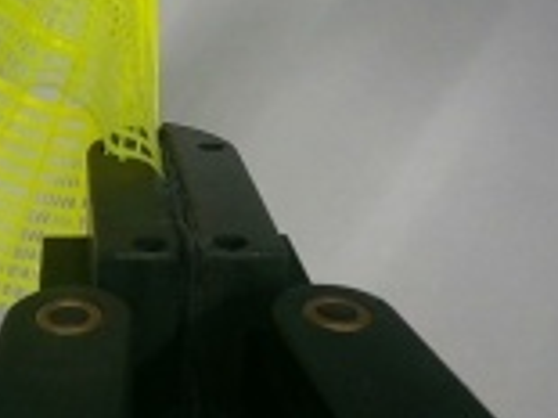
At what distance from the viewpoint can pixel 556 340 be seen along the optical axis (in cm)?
22.3

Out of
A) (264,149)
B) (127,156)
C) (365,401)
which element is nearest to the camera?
(365,401)

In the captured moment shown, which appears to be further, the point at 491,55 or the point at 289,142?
the point at 491,55

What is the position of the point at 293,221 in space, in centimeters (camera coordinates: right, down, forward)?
(0.3, 0.3, 20.6)

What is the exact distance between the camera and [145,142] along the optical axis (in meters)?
0.12

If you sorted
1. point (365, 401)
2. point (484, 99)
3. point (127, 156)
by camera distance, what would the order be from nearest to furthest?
point (365, 401) < point (127, 156) < point (484, 99)

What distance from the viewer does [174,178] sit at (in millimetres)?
108

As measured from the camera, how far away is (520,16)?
238 mm

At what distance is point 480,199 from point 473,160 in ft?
0.04

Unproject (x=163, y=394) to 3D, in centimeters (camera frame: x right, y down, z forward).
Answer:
(-1.3, 2.1, 8.7)

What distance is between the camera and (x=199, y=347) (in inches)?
3.40

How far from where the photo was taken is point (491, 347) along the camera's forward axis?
217mm

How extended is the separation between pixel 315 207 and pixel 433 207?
3.2 centimetres

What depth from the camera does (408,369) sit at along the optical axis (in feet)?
0.24

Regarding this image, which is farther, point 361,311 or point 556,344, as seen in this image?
point 556,344

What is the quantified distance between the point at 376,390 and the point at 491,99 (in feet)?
0.57

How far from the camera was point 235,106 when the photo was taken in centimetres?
20.7

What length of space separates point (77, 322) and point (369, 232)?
0.14m

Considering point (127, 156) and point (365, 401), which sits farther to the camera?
point (127, 156)

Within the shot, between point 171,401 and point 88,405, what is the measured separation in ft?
0.08

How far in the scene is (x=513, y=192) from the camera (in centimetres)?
22.7

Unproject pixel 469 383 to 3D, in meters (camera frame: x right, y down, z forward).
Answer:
(0.047, 0.045, 0.214)

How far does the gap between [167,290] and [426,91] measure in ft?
0.50
